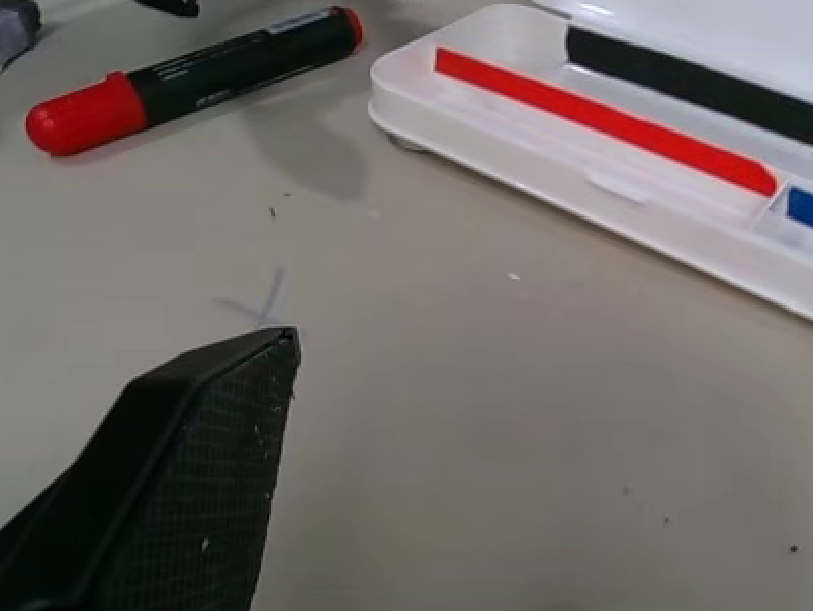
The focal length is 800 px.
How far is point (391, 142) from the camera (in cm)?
27.7
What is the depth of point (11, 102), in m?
0.282
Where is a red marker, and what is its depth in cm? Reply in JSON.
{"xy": [136, 102], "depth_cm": 26.3}
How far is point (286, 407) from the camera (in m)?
0.099
